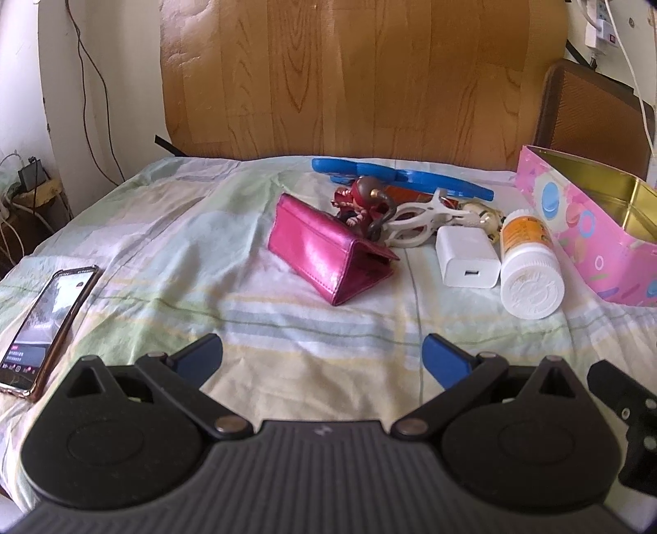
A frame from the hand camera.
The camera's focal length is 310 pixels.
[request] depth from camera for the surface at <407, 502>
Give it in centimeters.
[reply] 3.8 cm
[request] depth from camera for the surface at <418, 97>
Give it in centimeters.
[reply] 43.5 cm
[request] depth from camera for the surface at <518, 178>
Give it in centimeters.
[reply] 40.1 cm
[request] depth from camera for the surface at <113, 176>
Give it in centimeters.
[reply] 58.7 cm
